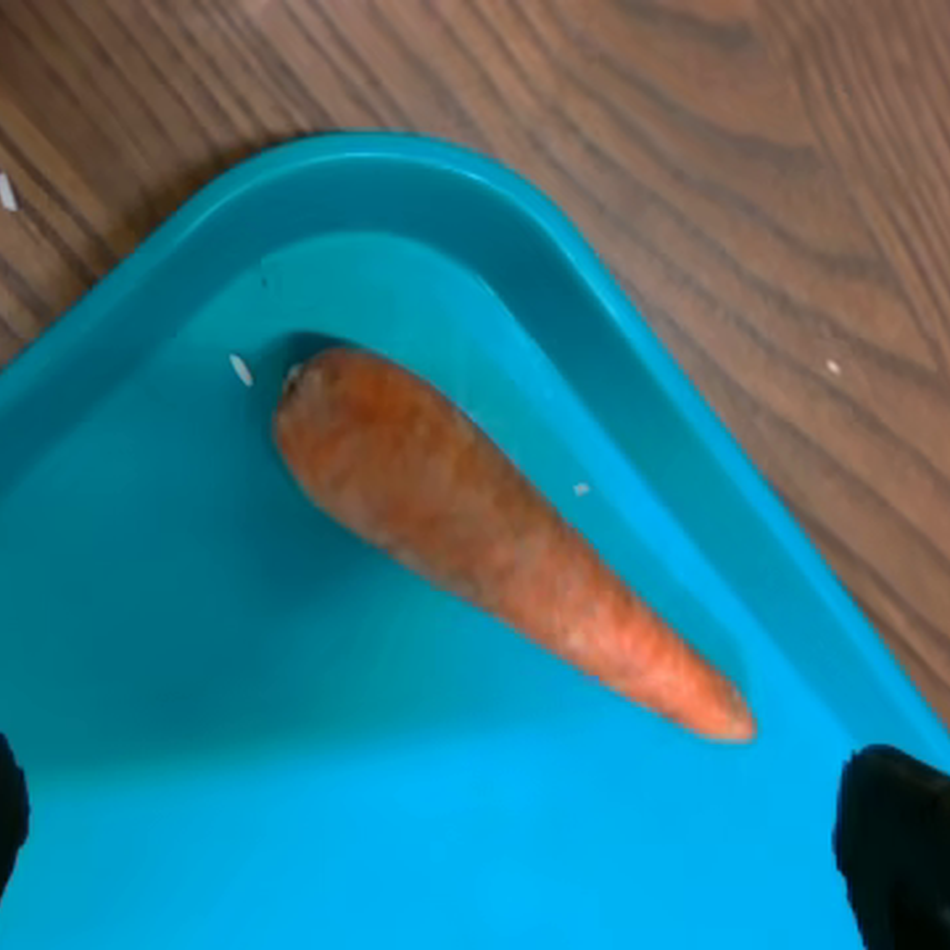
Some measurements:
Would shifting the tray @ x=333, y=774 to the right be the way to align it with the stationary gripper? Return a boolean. True
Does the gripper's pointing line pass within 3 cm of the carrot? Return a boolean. True
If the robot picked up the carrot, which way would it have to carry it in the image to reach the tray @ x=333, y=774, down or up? Down.
